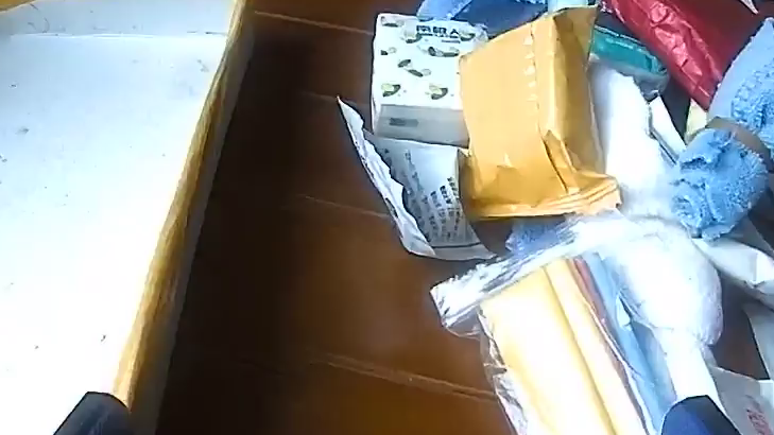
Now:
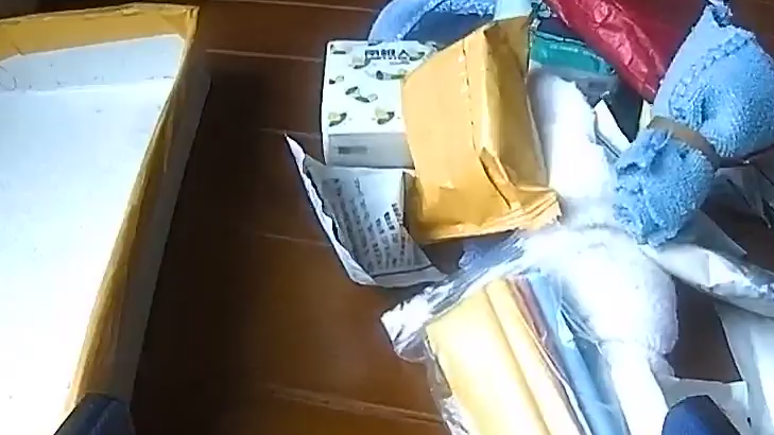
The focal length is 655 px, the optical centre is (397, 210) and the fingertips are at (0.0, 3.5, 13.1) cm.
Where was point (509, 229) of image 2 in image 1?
[564, 213]
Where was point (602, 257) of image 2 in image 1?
[656, 247]
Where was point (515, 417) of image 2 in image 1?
[572, 396]
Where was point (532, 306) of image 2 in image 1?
[591, 287]
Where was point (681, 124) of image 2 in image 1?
[742, 126]
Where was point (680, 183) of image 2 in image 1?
[739, 181]
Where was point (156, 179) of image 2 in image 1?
[211, 134]
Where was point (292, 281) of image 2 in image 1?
[336, 248]
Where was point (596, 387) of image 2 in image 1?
[649, 372]
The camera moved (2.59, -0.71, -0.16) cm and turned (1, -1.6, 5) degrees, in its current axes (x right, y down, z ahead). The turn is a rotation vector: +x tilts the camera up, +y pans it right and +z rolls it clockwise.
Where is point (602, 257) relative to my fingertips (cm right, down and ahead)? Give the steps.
Match in image 1: (656, 247)
Lens distortion: too large to triangulate
Depth ≈ 19.9 cm
Right of the camera ≈ 6.5 cm
Down from the camera ≈ 1.5 cm
From the fingertips = (right, down, depth) - fingertips = (6.5, 1.5, 19.9) - (0.0, 3.5, 13.1) = (6.5, -2.0, 6.8) cm
Between the fingers? no
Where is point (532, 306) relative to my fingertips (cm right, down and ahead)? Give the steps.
Match in image 1: (591, 287)
Lens distortion: small
Corrected for the turn = (591, 287) rotated by (-1, 1.6, -5) degrees = (618, 281)
Disparity in x = 618 - 532 = 86 px
Pixels from centre = 618 - 397 = 221 px
Depth = (focal length * move right - pixels from centre * move ahead) / disparity = (655 * 2.59 - 221 * (-0.16)) / 86 = (1696.45 - (-35.36)) / 86 = 1731.81 / 86 = 20.1 cm
Right of the camera = (x - centre x) * depth / focal length = (532 - 397) * 20.1 / 655 = 4.1 cm
Down from the camera = (y - centre y) * depth / focal length = (306 - 210) * 20.1 / 655 = 2.9 cm
From the fingertips = (right, down, depth) - fingertips = (4.1, 2.9, 20.1) - (0.0, 3.5, 13.1) = (4.1, -0.6, 7.0) cm
Between the fingers? no
